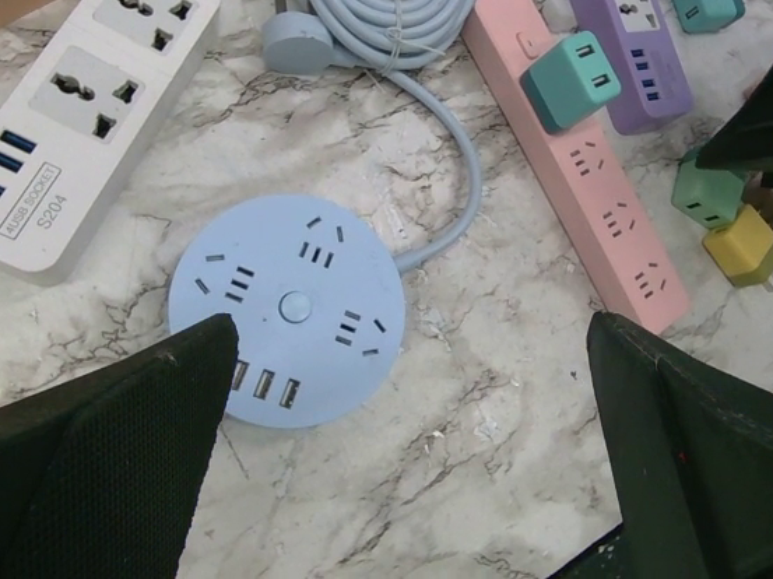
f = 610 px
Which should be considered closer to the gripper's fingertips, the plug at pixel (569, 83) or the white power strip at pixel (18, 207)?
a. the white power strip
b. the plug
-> a.
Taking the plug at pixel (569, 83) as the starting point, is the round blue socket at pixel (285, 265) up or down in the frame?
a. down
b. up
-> a.
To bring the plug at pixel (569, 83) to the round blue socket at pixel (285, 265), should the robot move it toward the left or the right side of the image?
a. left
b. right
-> a.
